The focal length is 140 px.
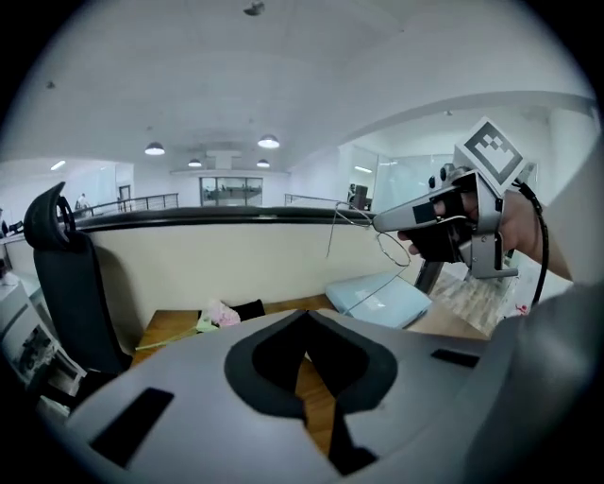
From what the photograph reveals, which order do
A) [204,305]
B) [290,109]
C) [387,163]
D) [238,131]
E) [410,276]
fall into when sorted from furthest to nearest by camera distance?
[238,131]
[387,163]
[290,109]
[410,276]
[204,305]

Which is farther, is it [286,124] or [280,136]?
[280,136]

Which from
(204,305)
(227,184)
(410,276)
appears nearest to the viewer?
(204,305)

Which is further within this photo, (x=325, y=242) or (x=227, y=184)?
(x=227, y=184)

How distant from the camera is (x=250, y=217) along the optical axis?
1.194ft

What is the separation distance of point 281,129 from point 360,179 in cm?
312.9

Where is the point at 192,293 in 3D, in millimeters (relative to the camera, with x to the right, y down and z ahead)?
(-341, 163, 355)

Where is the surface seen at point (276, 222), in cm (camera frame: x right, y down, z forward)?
(-7.3, -4.8, 38.3)

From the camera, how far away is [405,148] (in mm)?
2838

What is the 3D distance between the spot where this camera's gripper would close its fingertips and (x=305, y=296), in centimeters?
41.3

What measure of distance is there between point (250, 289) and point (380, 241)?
20.28 inches

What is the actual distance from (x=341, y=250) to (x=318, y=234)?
11.1cm

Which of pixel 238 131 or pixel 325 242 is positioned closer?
pixel 325 242

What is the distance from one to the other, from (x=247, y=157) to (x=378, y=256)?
6.895 metres

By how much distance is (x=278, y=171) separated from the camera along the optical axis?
6.317 meters

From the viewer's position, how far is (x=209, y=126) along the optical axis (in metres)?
3.418

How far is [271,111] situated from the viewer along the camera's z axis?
3.108m

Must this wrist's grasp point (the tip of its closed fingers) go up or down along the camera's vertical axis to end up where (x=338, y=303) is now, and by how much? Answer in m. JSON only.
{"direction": "down", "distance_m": 0.155}

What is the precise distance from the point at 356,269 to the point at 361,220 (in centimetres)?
19.5

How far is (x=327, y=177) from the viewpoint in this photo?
3492mm

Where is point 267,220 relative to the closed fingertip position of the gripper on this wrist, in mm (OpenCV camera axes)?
(-105, -106, 263)

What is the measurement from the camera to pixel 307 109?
3.027 metres

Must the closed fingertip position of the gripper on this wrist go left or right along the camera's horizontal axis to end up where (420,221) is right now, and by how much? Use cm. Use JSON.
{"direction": "right", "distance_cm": 10.8}

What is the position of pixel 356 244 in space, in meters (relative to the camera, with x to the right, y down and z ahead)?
(0.189, 0.015, 0.497)

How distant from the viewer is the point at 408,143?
2.696 metres

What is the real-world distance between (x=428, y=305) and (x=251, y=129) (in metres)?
5.865

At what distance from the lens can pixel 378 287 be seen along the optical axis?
0.489 m
